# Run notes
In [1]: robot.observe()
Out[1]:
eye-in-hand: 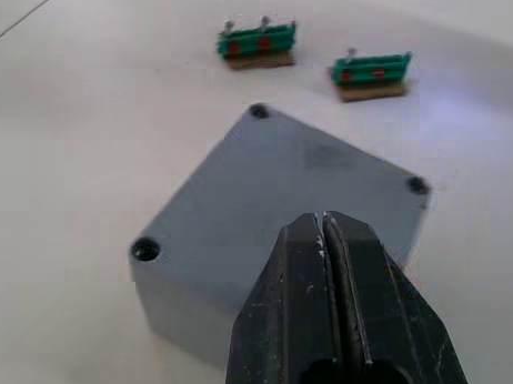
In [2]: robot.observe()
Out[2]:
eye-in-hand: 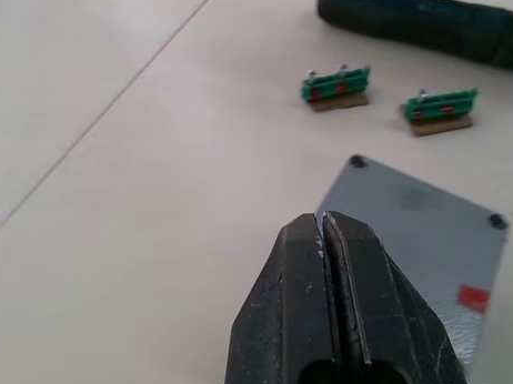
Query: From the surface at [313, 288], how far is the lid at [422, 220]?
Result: 11.9 cm
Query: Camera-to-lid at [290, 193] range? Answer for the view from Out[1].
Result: 14.4 cm
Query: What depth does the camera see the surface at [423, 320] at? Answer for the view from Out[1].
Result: 6.4 cm
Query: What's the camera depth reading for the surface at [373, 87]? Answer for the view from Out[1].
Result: 26.2 cm
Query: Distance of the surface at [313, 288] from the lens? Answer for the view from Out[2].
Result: 6.6 cm
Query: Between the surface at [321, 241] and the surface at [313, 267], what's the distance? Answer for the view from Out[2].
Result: 0.8 cm
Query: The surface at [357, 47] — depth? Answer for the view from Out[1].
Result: 28.8 cm
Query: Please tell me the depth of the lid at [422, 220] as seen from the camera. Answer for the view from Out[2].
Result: 17.0 cm
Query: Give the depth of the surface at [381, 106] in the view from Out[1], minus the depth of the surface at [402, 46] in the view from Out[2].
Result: -7.6 cm
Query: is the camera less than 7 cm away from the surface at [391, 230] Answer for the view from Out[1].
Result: no
